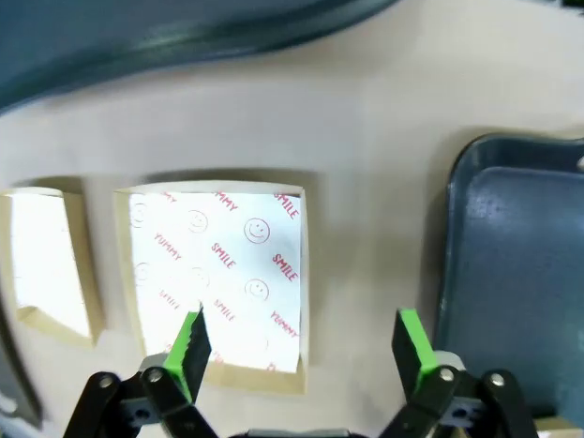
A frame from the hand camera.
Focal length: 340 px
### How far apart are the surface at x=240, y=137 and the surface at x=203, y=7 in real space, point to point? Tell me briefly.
Around 98 mm, point to point.

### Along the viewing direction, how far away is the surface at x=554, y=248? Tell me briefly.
Looks like 183 mm.

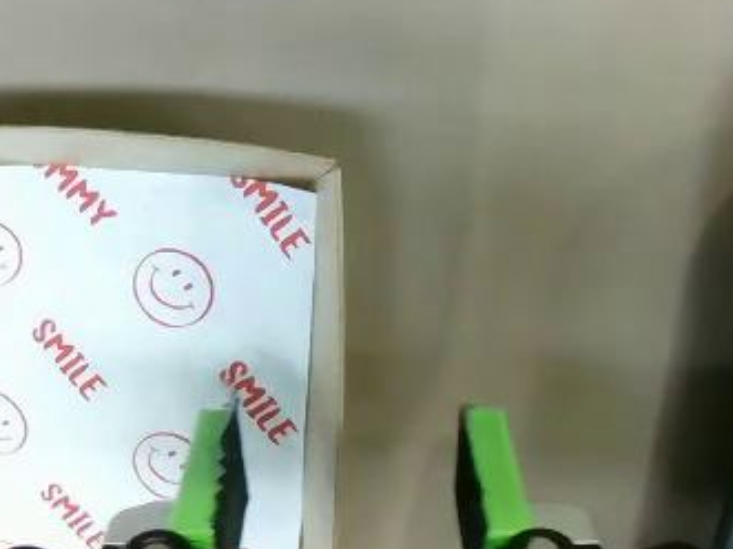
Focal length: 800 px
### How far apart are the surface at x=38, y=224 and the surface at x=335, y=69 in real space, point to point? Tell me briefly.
Around 73 mm, point to point.

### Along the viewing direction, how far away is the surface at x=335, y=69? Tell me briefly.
Looks like 155 mm.

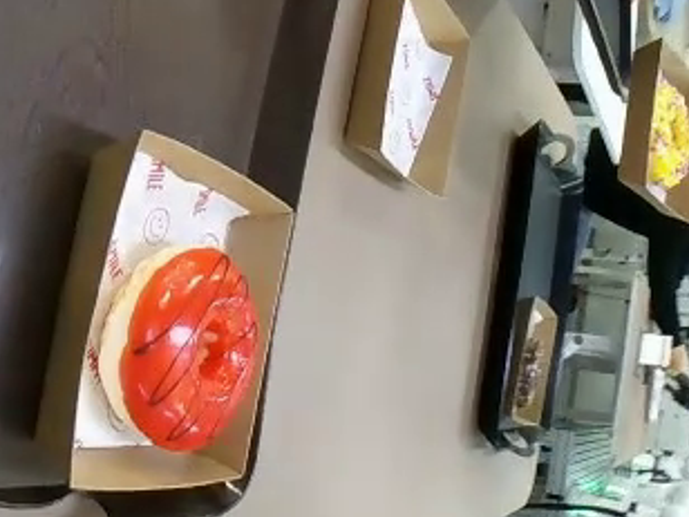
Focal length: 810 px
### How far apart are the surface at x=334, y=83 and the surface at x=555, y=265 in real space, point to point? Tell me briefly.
Around 658 mm, point to point.

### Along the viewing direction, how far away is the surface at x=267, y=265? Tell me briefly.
Looks like 425 mm.

